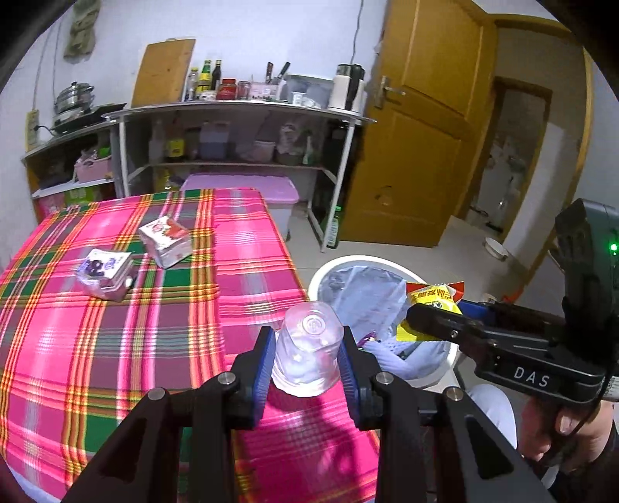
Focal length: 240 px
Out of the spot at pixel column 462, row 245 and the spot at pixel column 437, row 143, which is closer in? spot at pixel column 437, row 143
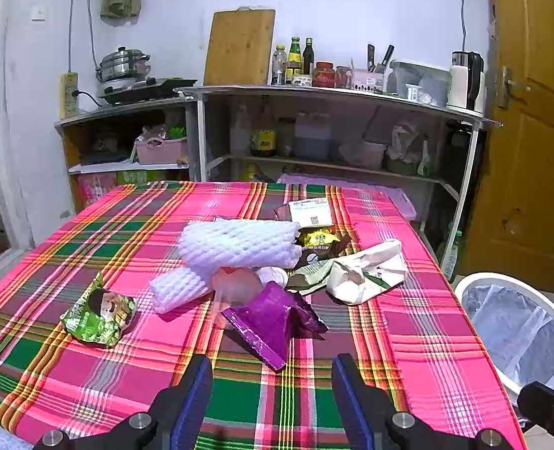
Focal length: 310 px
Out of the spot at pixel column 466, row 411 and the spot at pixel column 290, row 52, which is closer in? spot at pixel column 466, row 411
